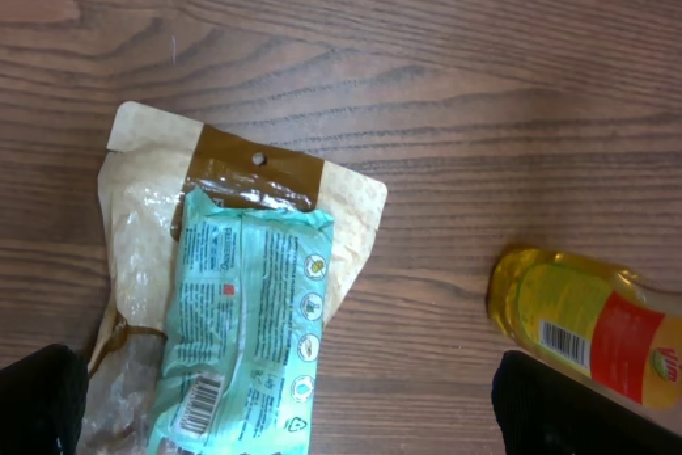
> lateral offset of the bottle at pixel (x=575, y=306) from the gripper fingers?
154 mm right.
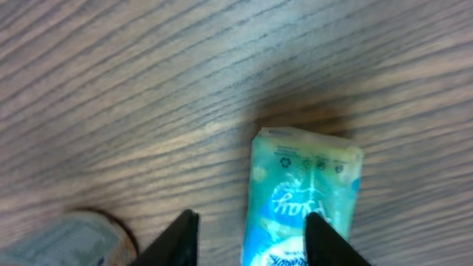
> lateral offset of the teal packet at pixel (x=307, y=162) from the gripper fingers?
21 mm right.
